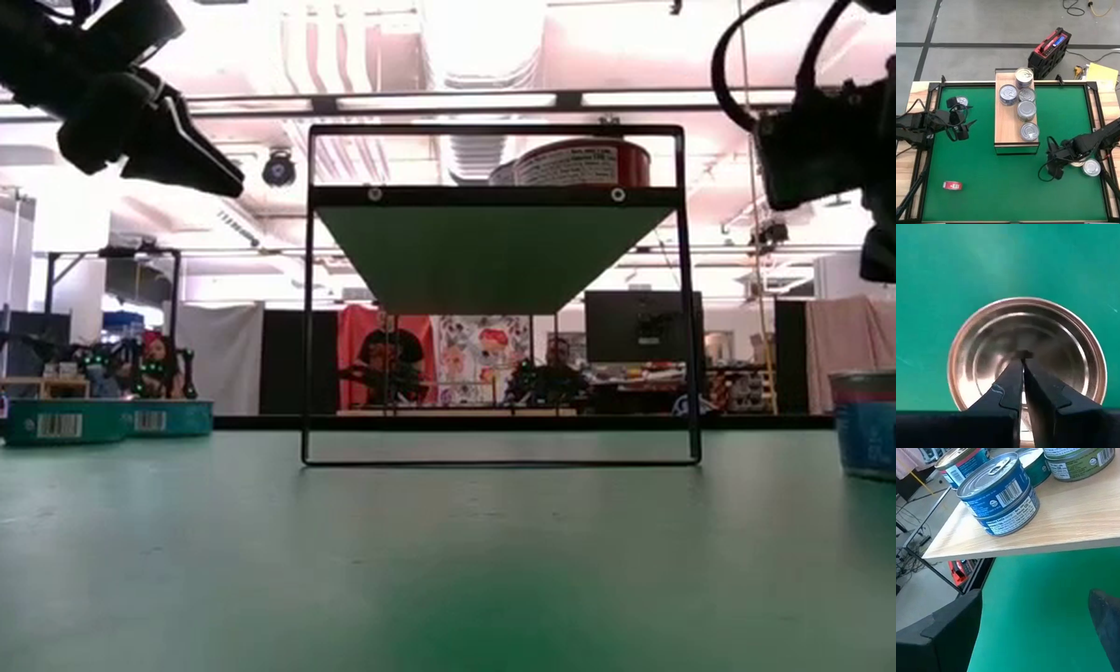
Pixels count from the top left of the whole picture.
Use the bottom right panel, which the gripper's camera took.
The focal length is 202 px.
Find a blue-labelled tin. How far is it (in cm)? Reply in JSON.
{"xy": [998, 493], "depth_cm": 21.3}
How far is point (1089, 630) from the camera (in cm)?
27.9
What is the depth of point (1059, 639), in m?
0.290
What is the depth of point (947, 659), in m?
0.065
